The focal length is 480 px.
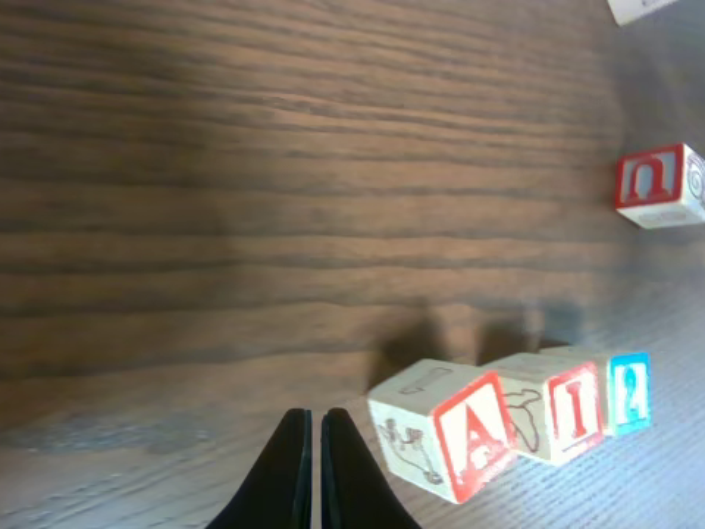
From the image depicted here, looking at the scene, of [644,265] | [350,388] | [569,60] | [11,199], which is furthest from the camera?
[644,265]

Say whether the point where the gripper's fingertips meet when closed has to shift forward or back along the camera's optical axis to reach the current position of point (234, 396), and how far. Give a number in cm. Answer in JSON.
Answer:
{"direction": "forward", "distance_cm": 3.7}

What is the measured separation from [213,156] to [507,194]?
5.02 inches

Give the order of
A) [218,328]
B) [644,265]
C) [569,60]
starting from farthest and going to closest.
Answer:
[644,265]
[569,60]
[218,328]

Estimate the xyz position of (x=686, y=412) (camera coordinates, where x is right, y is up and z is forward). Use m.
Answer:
(0.190, -0.085, 0.286)

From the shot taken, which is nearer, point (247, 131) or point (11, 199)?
point (11, 199)

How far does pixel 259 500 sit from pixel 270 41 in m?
0.131

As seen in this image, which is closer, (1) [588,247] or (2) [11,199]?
(2) [11,199]

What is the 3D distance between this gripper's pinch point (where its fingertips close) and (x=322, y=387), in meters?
0.054

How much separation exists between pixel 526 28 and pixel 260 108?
14.5cm

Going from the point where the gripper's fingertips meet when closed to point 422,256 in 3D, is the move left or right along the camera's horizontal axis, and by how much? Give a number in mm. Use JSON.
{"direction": "right", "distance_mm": 34}

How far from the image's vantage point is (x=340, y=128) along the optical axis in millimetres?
158

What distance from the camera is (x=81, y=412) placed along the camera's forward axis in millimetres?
109

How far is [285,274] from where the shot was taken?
14.4 centimetres

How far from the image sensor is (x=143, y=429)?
4.62 inches

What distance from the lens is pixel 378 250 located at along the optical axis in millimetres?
164

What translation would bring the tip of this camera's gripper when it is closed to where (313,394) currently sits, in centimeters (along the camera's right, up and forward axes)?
(-0.3, -0.6, 5.2)

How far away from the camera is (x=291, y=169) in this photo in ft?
0.481

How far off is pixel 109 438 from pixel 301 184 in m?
0.089

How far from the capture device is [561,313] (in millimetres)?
223

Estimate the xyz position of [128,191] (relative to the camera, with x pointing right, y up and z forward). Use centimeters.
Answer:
(-5.8, 1.9, 11.8)

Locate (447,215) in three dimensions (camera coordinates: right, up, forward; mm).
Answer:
(35, 19, 185)

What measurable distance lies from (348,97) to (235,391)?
101 millimetres

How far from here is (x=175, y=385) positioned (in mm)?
123

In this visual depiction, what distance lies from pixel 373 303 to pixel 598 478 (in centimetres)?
15.7

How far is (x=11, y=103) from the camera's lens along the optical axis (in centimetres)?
10.4
